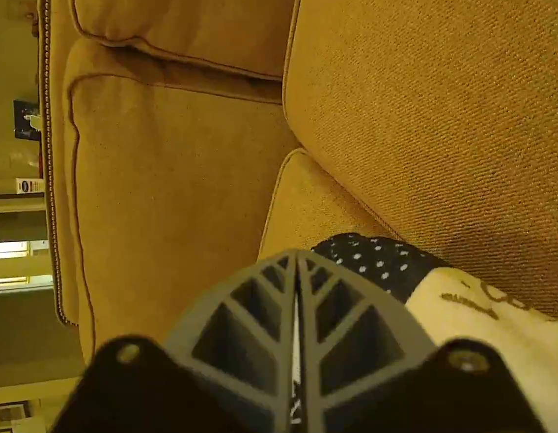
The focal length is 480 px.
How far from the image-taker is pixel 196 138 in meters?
0.59

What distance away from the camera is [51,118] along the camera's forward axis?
78.5 cm

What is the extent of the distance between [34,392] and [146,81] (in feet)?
10.85

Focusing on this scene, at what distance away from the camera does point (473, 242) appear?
0.28 metres

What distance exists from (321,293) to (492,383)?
1.58 inches

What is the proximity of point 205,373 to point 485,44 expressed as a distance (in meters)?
0.24

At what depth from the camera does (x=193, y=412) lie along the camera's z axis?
0.07 metres

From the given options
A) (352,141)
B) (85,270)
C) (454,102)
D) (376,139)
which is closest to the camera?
(454,102)

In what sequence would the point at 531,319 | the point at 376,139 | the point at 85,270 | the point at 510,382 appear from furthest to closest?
the point at 85,270 > the point at 376,139 > the point at 531,319 > the point at 510,382

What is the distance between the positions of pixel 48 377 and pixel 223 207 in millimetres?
3245

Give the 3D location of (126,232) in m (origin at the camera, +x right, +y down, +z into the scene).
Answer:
(-0.206, 0.025, 0.657)

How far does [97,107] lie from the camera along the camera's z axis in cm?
57.7

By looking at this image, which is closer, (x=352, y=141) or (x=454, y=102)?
(x=454, y=102)

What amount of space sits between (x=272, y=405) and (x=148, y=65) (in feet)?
1.88

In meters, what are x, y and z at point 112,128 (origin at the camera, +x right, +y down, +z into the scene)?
(-0.209, -0.105, 0.585)

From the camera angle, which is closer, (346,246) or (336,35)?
(346,246)

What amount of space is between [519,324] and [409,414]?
0.401 ft

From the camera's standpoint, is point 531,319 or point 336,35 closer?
point 531,319

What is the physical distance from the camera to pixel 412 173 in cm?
32.2

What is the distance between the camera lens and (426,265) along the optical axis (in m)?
0.20

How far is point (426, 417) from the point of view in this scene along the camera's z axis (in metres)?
0.07

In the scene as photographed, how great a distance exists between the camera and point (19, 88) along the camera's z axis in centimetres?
202.6

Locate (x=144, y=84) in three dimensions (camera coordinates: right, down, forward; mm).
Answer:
(-168, -159, 575)
